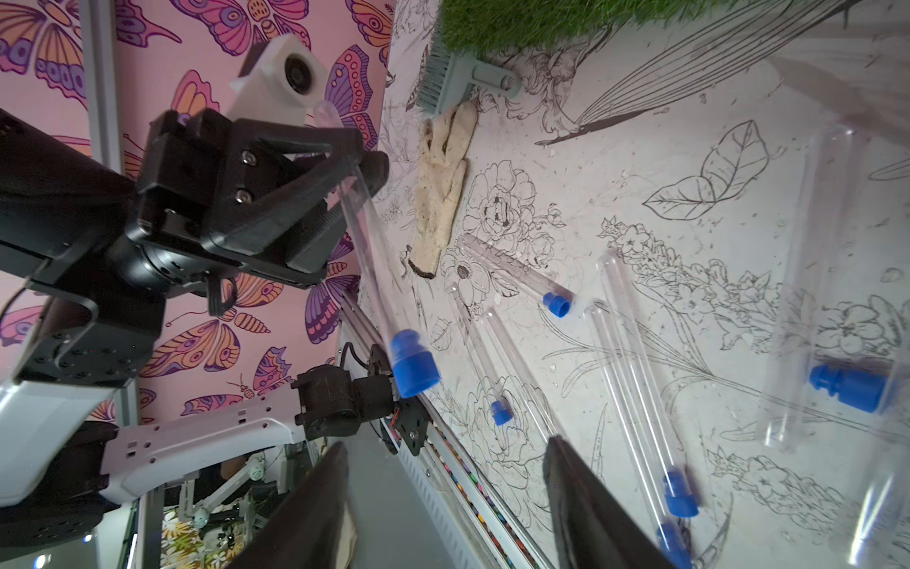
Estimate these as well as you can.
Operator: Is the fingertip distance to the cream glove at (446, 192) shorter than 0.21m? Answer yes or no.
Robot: No.
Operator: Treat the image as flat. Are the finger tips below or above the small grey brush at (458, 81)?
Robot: Below.
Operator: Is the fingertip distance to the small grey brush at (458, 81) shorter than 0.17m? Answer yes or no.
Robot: No.
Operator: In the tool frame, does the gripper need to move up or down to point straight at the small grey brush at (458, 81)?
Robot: Up.
